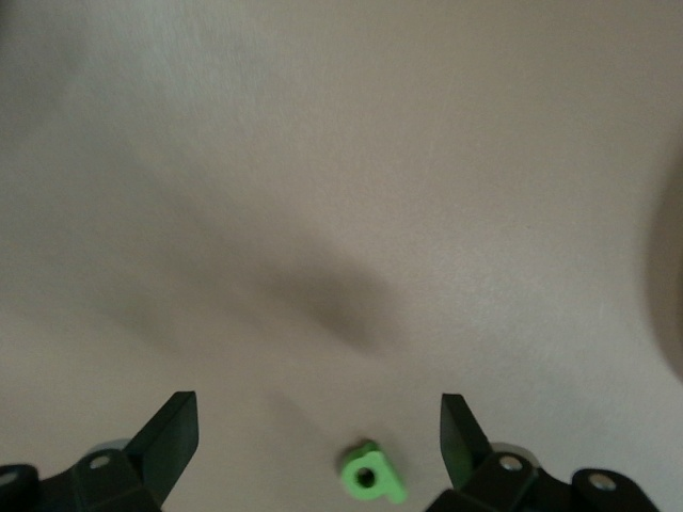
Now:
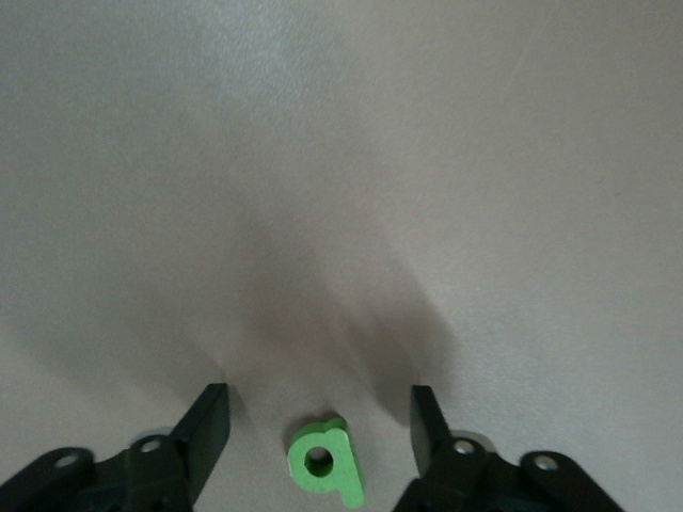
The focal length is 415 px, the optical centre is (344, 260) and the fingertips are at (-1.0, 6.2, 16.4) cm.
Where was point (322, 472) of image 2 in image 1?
[370, 484]
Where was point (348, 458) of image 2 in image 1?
[386, 469]
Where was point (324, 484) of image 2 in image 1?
[374, 492]
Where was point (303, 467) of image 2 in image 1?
[354, 484]
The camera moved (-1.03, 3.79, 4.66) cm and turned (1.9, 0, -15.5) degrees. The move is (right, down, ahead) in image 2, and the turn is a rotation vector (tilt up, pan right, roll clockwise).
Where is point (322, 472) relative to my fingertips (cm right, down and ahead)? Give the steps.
Same point in image 1: (370, 484)
Lens distortion: small
With the camera's turn undone = (370, 484) rotated by (-1.9, 0, 15.5) degrees = (307, 501)
Disparity in y = 501 - 472 = 29 px
Pixels from centre = 501 - 260 = 241 px
Depth = (focal length * move down - pixels from centre * move ahead) / disparity = (415 * 3.79 - 241 * 4.66) / 29 = (1572.85 - 1123.06) / 29 = 449.79 / 29 = 15.5 cm
Right of the camera = (x - centre x) * depth / focal length = (322 - 344) * 15.5 / 415 = -0.8 cm
Down from the camera = (y - centre y) * depth / focal length = (472 - 260) * 15.5 / 415 = 7.9 cm
Offset = (right, down, depth) - fingertips = (-0.8, 7.9, 15.5) - (-1.0, 6.2, 16.4) = (0.2, 1.7, -0.9) cm
Would the fingertips close on that exact spot? maybe
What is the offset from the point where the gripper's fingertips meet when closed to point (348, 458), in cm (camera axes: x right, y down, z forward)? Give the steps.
Same point in image 1: (386, 469)
Lens distortion: small
With the camera's turn undone = (386, 469) rotated by (-1.9, 0, 15.5) degrees = (326, 490)
Disparity in y = 490 - 458 = 32 px
Pixels from centre = 490 - 260 = 230 px
Depth = (focal length * move down - pixels from centre * move ahead) / disparity = (415 * 3.79 - 230 * 4.66) / 32 = (1572.85 - 1071.8) / 32 = 501.05 / 32 = 15.7 cm
Right of the camera = (x - centre x) * depth / focal length = (348 - 344) * 15.7 / 415 = 0.2 cm
Down from the camera = (y - centre y) * depth / focal length = (458 - 260) * 15.7 / 415 = 7.5 cm
Offset = (right, down, depth) - fingertips = (0.2, 7.5, 15.7) - (-1.0, 6.2, 16.4) = (1.2, 1.3, -0.7) cm
Would the fingertips close on that exact spot? maybe
